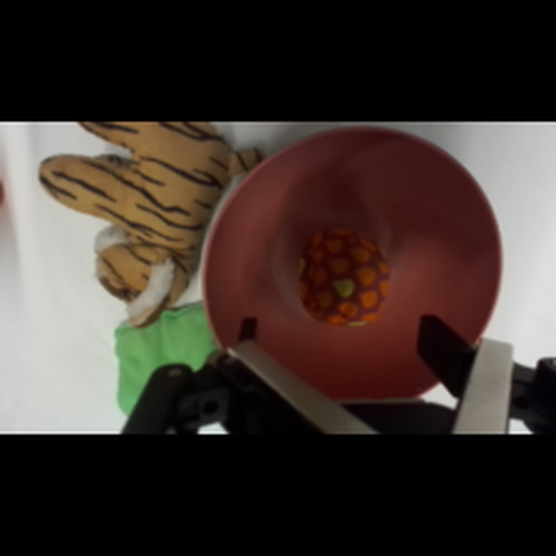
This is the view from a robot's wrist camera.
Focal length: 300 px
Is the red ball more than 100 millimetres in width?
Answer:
No
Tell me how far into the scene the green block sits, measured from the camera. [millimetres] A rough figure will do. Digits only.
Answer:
219
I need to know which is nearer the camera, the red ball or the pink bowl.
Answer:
pink bowl
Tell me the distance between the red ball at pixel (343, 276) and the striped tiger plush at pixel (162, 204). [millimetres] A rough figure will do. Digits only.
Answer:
129
